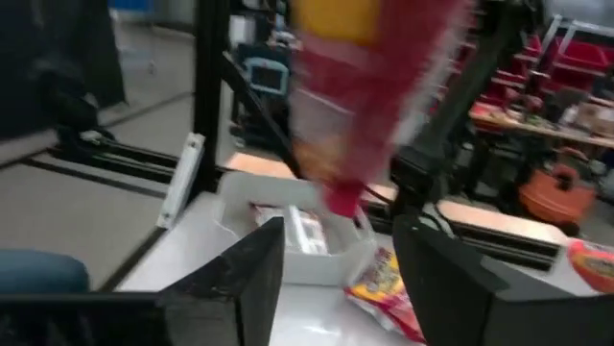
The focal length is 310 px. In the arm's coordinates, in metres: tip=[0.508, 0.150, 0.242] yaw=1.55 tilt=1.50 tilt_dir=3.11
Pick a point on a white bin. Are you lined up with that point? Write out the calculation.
White bin: pixel (333, 269)
Spot straight below the gripper: below the image
Offset right in the image ~ 0.053 m
Offset up in the image ~ 0.214 m
Image right, in the arm's axes = (cos(yaw), sin(yaw)) = (cos(1.55), sin(1.55)) = (0.021, 1.000)
Image up, in the arm's axes = (-sin(yaw), cos(yaw)) = (-1.000, 0.021)
Move = offset right * image right + offset up * image up = 0.053 * (0.021, 1.000) + 0.214 * (-1.000, 0.021) = (-0.213, 0.057) m
Goal = tip + move = (0.508, 0.150) + (-0.213, 0.057) = (0.295, 0.207) m
Length of the move = sqrt((-0.213)**2 + 0.057**2) = 0.220 m
Lined up (within 0.02 m)? 0.220 >= 0.02, so no
